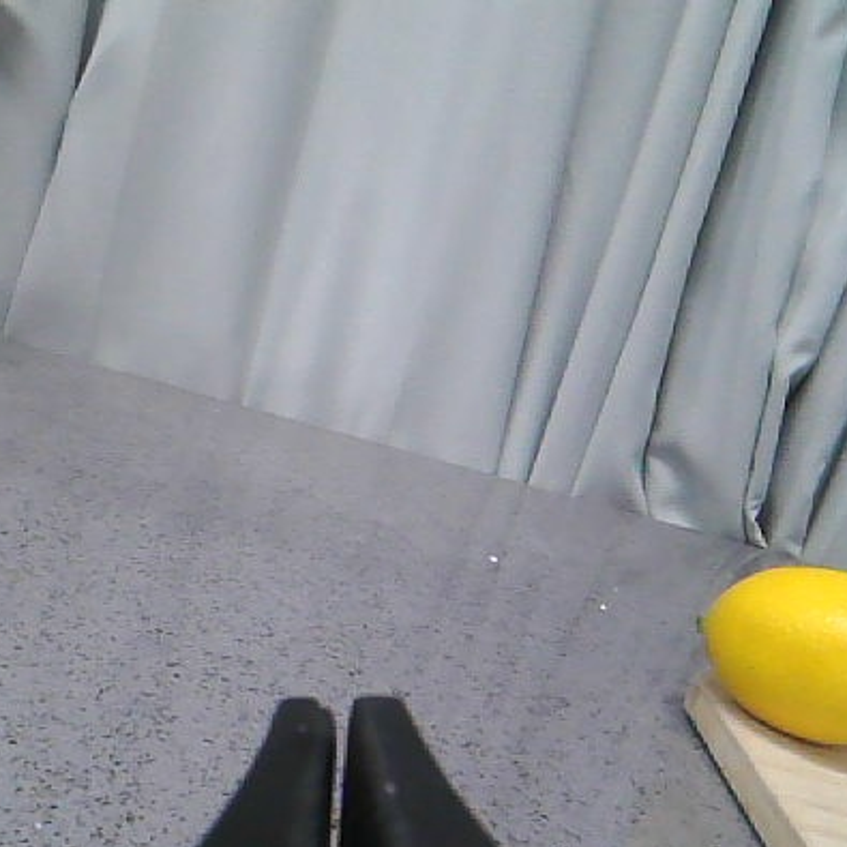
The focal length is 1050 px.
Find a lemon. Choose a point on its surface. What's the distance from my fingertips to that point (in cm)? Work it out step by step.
Where the fingertips would meet: pixel (340, 772), depth ≈ 11.6 cm
Lemon: pixel (822, 652), depth ≈ 38.5 cm
Ahead = object depth − fingertip depth = 38.5 − 11.6 = 26.9 cm
Right of the fingertips ≈ 17.3 cm
Down from the fingertips ≈ 3.2 cm
Distance = √(ahead² + right² + down²) = √(26.9² + 17.3² + 3.2²) = 32.1 cm
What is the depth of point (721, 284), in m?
0.742
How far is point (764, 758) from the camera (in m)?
0.388
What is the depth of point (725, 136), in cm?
70.7
